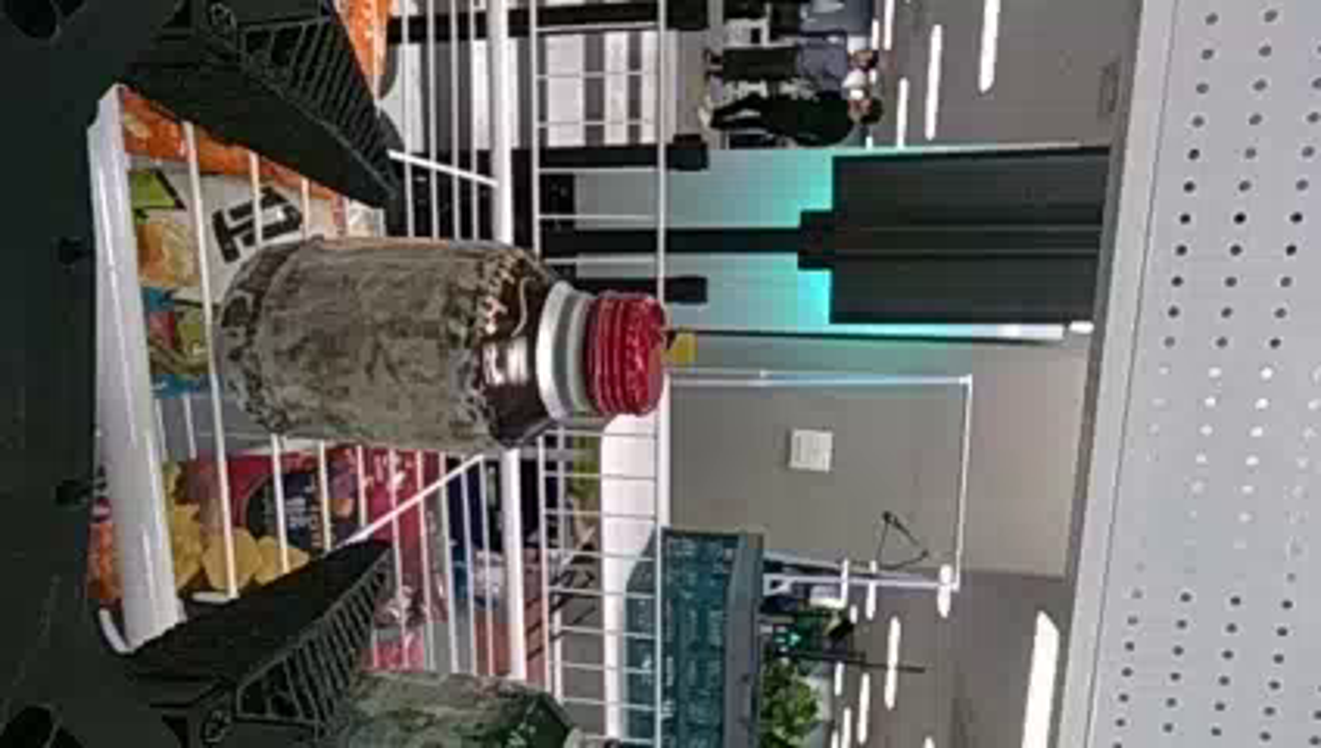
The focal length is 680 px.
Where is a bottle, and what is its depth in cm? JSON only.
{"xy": [391, 341], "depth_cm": 18.6}
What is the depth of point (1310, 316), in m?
0.34
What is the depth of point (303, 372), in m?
0.19
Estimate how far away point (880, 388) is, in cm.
199.7
